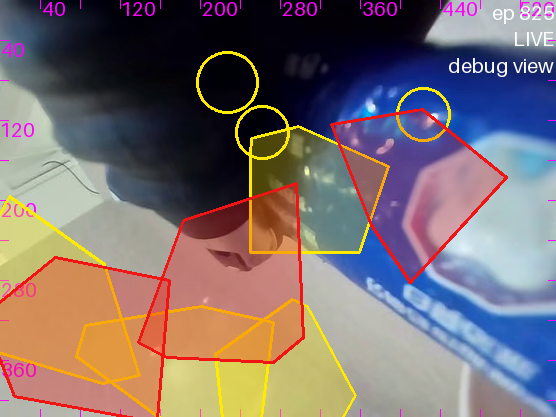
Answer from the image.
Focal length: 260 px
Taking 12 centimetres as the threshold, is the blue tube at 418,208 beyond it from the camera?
nope

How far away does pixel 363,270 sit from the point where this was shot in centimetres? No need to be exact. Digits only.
7

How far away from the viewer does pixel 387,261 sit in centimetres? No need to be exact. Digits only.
7

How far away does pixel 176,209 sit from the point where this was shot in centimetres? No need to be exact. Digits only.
8

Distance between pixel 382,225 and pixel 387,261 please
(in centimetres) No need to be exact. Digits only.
1

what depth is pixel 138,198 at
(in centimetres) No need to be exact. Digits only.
8

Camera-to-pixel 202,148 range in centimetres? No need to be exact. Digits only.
6

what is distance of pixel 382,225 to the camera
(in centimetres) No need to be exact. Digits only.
6

